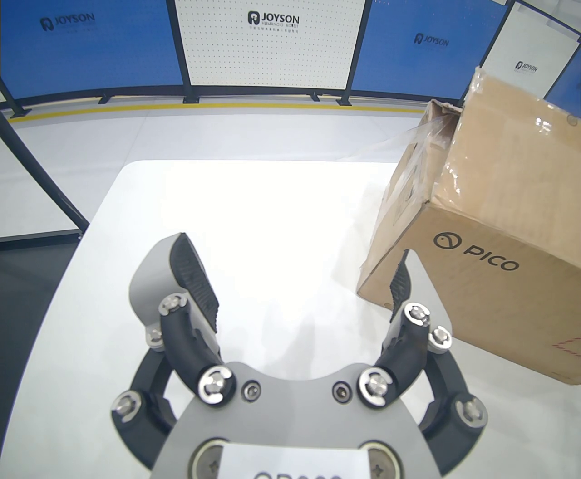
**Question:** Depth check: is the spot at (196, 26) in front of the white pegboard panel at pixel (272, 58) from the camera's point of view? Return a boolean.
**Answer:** true

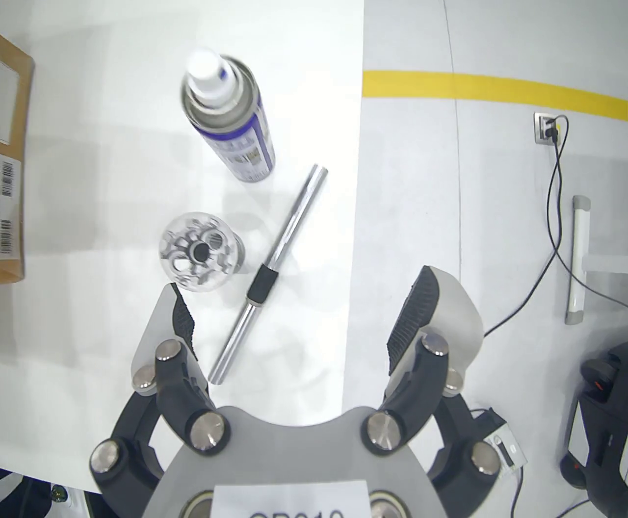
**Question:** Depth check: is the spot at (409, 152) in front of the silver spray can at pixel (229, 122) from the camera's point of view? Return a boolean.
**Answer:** false

